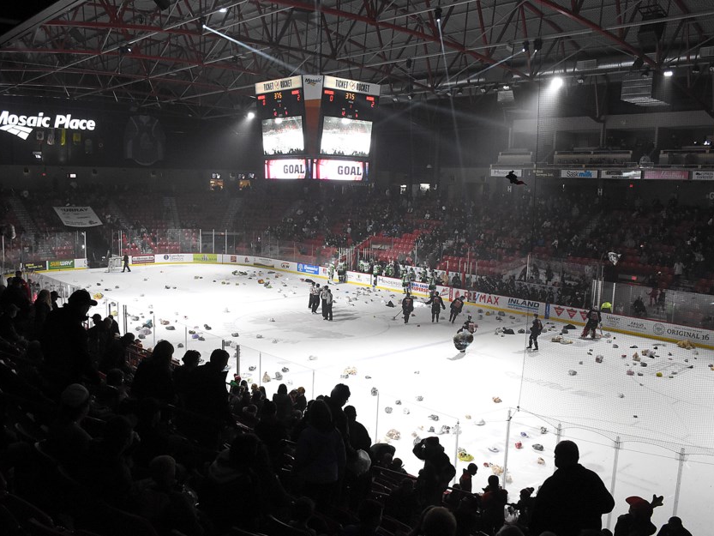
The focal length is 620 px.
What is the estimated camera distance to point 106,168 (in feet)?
134

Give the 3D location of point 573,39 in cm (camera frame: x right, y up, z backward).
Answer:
(838, 882, -2420)

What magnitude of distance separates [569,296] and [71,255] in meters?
25.8

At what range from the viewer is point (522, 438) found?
11.8 meters

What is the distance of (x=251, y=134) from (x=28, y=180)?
49.4ft

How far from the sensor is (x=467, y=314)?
25.1 m

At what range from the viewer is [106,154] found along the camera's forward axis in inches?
1577

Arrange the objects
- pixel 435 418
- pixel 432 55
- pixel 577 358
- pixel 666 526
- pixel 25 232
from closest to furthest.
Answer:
pixel 666 526 < pixel 435 418 < pixel 577 358 < pixel 432 55 < pixel 25 232

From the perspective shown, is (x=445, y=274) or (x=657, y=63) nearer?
(x=657, y=63)

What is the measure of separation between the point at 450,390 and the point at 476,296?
42.0ft

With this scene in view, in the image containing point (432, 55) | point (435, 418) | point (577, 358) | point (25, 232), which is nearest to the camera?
point (435, 418)

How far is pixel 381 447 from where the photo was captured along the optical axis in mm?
6667

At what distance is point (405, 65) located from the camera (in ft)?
98.7

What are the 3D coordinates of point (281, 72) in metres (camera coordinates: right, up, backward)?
(-3.65, 9.44, -29.81)

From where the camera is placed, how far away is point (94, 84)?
36485mm

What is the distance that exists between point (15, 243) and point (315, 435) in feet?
99.0

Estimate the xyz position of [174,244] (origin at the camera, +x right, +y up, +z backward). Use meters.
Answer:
(-11.32, 1.43, -38.05)

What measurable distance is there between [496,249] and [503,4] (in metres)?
10.9

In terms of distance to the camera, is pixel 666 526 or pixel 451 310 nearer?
pixel 666 526

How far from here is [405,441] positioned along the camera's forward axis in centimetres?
1120

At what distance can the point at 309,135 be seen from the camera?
2208 cm

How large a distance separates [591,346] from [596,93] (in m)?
15.3
